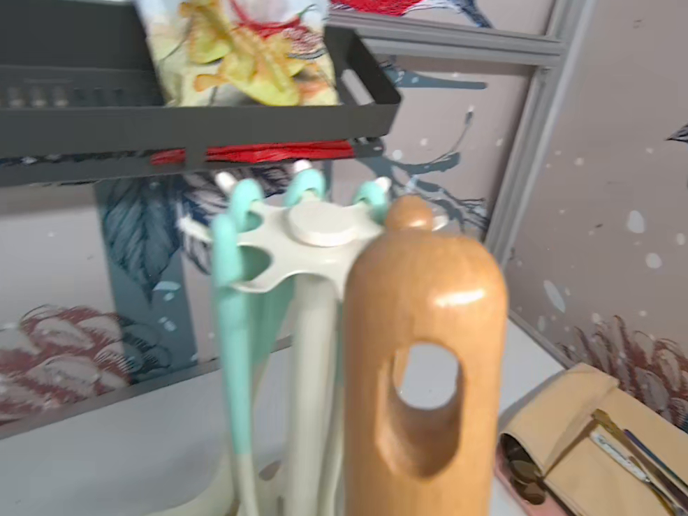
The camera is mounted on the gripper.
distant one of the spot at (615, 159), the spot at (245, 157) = spot at (615, 159)
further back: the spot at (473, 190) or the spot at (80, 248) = spot at (473, 190)
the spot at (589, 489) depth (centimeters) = 55
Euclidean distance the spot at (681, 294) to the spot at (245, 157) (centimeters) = 63
